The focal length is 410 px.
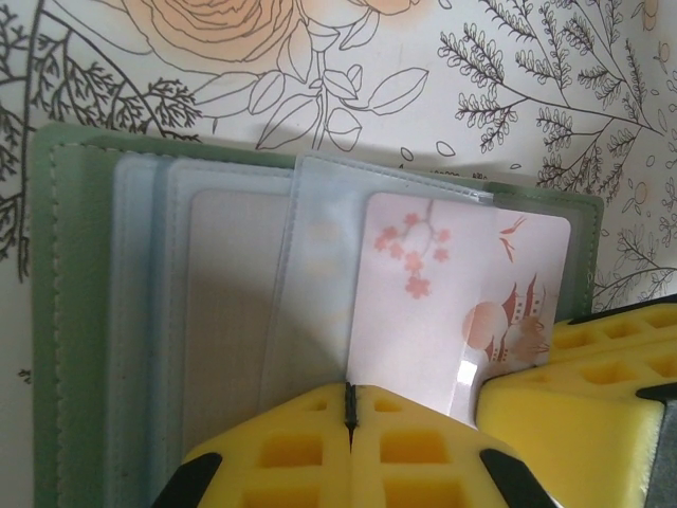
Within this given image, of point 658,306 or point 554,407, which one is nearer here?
point 554,407

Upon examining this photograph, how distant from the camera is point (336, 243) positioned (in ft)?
0.288

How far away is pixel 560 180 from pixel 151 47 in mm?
126

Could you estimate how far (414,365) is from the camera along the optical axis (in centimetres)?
10.0

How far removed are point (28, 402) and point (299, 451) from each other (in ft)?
0.160

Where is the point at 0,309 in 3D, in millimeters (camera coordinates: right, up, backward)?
(-57, -9, -69)

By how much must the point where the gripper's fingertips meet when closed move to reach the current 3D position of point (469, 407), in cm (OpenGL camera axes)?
(3.2, -0.6, -1.5)

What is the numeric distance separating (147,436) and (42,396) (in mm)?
20

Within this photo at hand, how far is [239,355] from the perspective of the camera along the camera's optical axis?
0.083 metres

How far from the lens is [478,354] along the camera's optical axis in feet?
0.347

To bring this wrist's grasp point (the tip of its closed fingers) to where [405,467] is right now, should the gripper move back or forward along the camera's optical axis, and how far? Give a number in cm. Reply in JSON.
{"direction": "back", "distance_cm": 3.4}

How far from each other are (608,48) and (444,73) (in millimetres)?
78

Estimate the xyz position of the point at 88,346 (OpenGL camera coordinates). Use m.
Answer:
(-0.045, -0.016, -0.073)

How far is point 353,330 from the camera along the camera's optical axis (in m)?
0.093

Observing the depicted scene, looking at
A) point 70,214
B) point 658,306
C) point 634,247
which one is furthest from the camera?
point 634,247

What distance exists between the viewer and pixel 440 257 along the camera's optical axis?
0.316ft

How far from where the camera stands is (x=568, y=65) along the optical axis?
133mm

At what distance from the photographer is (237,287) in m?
0.080

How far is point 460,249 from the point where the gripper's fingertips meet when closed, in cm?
4.4

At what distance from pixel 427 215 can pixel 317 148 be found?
0.095 ft

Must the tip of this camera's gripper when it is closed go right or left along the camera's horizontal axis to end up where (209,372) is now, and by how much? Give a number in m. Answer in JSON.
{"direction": "left", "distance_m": 0.028}

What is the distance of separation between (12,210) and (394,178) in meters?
0.070

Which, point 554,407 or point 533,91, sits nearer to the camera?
point 554,407

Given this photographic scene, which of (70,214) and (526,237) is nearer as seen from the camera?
(70,214)

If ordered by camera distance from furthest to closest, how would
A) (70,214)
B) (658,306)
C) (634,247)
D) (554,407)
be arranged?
(634,247) → (658,306) → (554,407) → (70,214)

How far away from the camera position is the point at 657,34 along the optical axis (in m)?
0.156

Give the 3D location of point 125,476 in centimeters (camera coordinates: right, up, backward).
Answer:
(-4.2, -4.3, -7.9)
